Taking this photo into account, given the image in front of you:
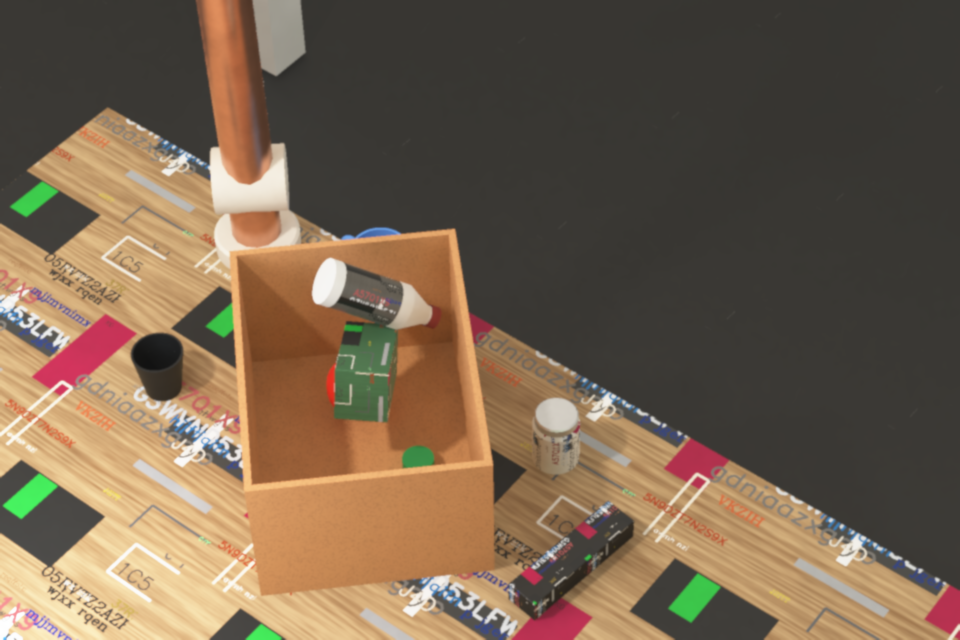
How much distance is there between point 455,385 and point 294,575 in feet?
1.29

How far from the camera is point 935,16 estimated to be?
4.59m

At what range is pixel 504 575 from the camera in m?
2.73

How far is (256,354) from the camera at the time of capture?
2.96 metres

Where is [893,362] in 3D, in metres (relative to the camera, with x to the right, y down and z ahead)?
(0.764, 0.079, 3.944)

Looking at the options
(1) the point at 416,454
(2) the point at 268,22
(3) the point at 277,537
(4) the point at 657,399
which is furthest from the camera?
(2) the point at 268,22

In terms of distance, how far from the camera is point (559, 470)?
111.30 inches

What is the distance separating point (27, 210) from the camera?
3.18 meters

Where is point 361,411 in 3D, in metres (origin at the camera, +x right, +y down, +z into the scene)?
(-0.153, 0.118, 2.749)

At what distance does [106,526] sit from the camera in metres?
2.79

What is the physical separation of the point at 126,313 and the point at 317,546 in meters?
0.57

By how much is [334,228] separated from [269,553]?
5.284ft

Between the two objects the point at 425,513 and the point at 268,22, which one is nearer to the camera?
the point at 425,513

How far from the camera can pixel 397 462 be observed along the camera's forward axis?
2854 mm

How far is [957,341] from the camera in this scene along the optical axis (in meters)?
3.98

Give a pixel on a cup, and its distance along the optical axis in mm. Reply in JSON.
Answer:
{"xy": [159, 365], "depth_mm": 2951}

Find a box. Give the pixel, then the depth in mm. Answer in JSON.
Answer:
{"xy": [365, 372], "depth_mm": 2717}

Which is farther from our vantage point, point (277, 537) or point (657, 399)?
point (657, 399)

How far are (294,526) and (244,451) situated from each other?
4.44 inches
